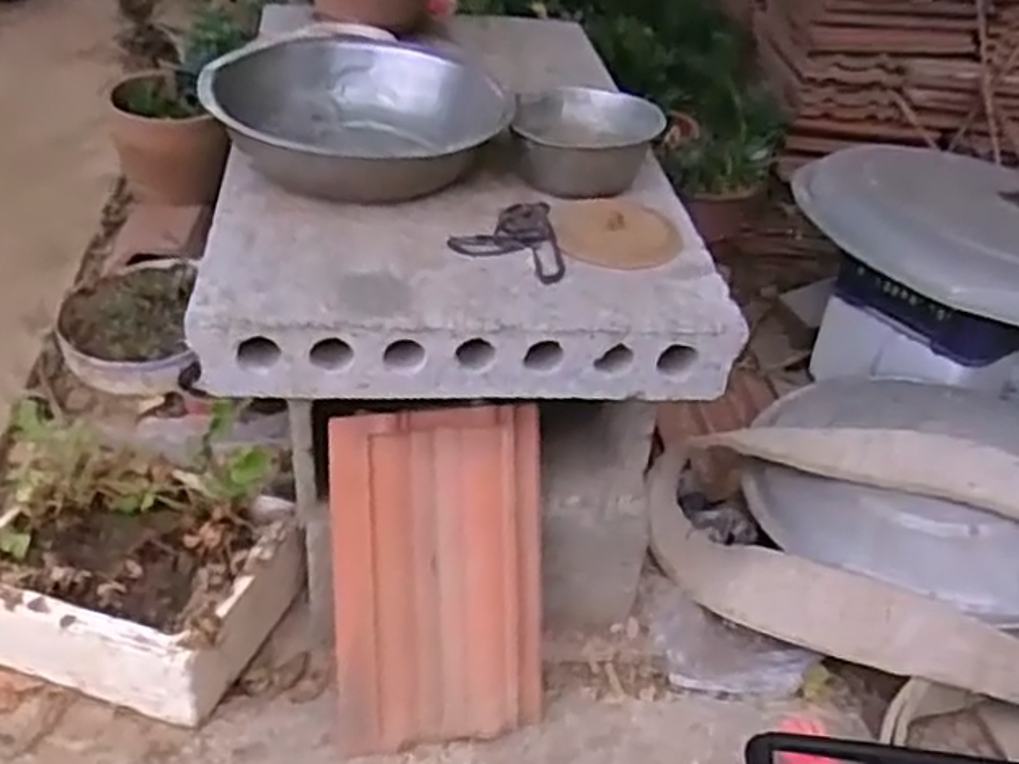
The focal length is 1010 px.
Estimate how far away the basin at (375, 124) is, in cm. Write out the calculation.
Opposite edges: (199, 102), (515, 102)
Physical size ~ 34.6 cm
Size in the image = 515 - 199 = 316 px
Depth = focal length * physical size / size in the image = 1010 * 34.6 / 316 = 110.6 cm
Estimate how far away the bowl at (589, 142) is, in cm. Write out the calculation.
Opposite edges: (511, 126), (666, 126)
Physical size ~ 16.9 cm
Size in the image = 666 - 511 = 155 px
Depth = focal length * physical size / size in the image = 1010 * 16.9 / 155 = 110.1 cm
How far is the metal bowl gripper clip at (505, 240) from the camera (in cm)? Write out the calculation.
Opposite edges: (449, 237), (563, 277)
Physical size ~ 11.9 cm
Size in the image = sqrt((563 - 449)**2 + (277 - 237)**2) = 121 px
Depth = focal length * physical size / size in the image = 1010 * 11.9 / 121 = 99.3 cm
